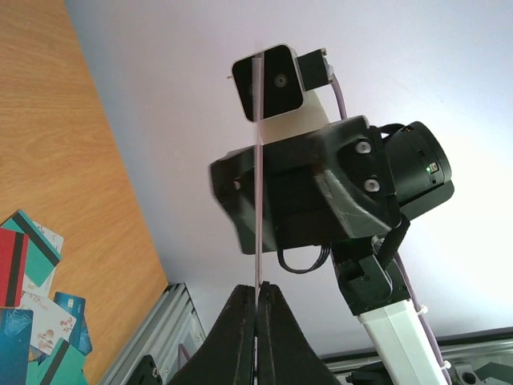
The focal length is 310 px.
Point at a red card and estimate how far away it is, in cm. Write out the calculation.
Position in the image: (13, 242)
Edges: (14, 232), (14, 306)
Size in pixels = 306 − 232 = 74 px
Actual size ≈ 8.4 cm
Depth = focal length × actual size / size in pixels = 310 × 8.4 / 74 = 35.2 cm
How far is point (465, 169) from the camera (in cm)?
61.4
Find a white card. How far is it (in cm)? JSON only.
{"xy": [52, 322], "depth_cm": 39.0}
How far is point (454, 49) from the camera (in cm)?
56.1
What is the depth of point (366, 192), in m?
0.162
